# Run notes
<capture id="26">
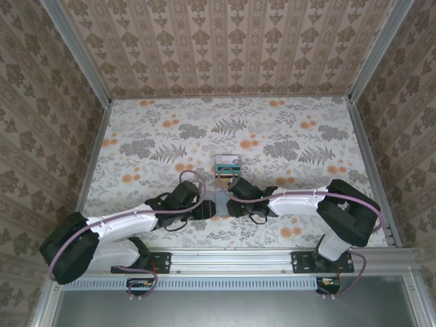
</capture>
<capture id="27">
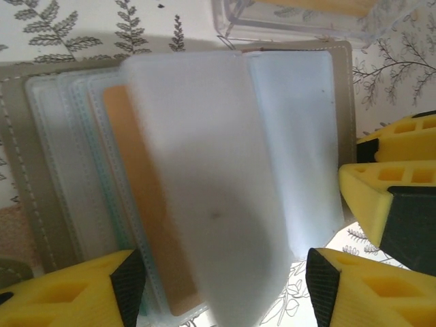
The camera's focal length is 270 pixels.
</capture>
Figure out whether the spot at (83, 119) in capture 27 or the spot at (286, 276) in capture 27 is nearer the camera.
The spot at (83, 119) in capture 27
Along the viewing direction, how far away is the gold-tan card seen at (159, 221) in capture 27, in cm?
9.4 cm
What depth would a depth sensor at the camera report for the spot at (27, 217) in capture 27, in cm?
8.4 cm
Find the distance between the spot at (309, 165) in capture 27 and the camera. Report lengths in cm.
13.1 cm
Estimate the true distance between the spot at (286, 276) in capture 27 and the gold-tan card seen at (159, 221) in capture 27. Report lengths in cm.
7.3 cm
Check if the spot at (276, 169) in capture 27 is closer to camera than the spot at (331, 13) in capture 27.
Yes
